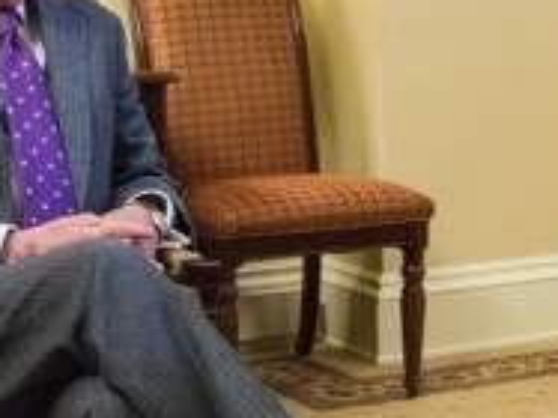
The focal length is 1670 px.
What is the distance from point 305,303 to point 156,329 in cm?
198

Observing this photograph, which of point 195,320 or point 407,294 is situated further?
point 407,294

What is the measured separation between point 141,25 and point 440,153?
2.45 feet

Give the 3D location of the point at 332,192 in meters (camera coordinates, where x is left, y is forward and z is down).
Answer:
(-0.11, 3.51, -0.03)

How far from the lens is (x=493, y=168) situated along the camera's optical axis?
397cm

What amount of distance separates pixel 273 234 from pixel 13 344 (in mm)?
1456

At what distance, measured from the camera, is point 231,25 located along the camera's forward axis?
3773mm

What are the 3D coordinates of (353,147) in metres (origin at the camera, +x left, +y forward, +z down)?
(-0.18, 3.94, -0.14)

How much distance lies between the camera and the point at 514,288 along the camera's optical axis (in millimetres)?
3997

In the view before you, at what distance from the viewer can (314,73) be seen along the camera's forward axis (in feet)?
13.3

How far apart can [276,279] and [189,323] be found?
212cm

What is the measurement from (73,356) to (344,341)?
2.10 m

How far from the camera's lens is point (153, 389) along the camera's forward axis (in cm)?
196

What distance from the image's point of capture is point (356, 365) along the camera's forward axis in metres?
3.87

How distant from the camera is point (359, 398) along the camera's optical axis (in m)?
3.59

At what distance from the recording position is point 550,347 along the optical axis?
3956mm

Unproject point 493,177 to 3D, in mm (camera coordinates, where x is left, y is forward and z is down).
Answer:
(-513, 3971, -74)

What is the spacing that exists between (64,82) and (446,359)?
1782mm

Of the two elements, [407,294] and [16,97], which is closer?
[16,97]

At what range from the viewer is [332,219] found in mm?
3462
